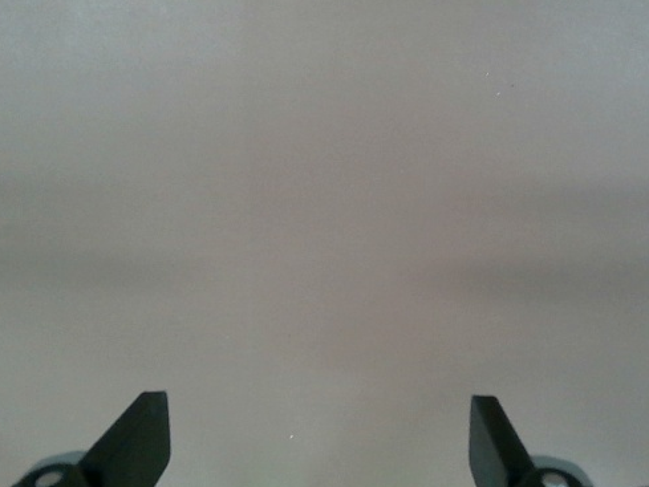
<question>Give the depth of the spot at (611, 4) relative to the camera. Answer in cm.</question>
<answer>47.7 centimeters.</answer>
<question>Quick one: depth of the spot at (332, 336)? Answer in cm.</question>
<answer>61.0 centimeters.</answer>
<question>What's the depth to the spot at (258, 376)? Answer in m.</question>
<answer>0.634 meters.</answer>
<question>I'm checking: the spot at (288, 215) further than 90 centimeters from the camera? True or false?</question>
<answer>False.</answer>
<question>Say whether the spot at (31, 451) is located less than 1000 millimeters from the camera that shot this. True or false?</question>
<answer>True.</answer>
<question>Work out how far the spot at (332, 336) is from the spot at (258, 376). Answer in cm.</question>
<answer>10.6 centimeters.</answer>
